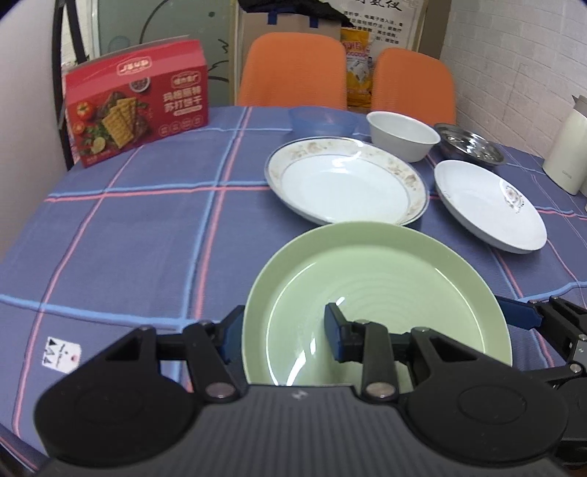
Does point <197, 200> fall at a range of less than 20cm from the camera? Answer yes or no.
No.
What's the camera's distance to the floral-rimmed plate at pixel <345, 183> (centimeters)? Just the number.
30.2
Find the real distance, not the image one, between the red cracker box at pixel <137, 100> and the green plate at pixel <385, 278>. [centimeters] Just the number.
39.5
